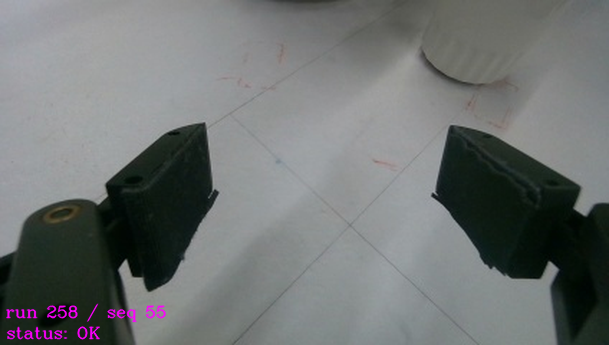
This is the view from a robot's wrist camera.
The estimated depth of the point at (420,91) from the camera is two hundred three millimetres.
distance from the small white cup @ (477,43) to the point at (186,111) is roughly one hundred seventy-three millimetres
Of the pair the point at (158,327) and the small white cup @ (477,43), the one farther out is the small white cup @ (477,43).
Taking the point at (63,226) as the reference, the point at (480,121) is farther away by one hundred twenty-seven millimetres.
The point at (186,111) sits one hundred seventy-nine millimetres from the camera.
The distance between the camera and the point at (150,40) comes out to two hundred six millimetres.
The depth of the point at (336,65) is two hundred nine millimetres.
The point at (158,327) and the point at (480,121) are two hundred four millimetres apart.
